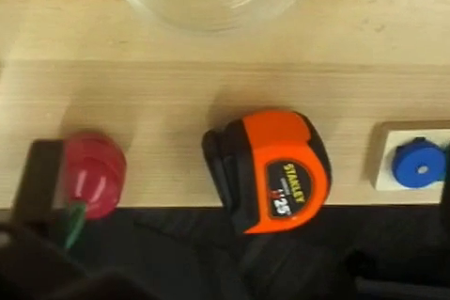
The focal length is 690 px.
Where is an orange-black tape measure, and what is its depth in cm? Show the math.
Position in the image: (282, 172)
Endpoints: (248, 113), (294, 229)
Size in pixels = √((294 - 248)² + (229 - 113)²) = 125 px
True size ≈ 8.5 cm
Distance from the camera = focal length × true size / size in pixels = 690 × 8.5 / 125 = 46.9 cm
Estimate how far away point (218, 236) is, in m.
1.66
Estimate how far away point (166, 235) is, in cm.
162.1
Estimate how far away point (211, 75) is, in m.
0.46
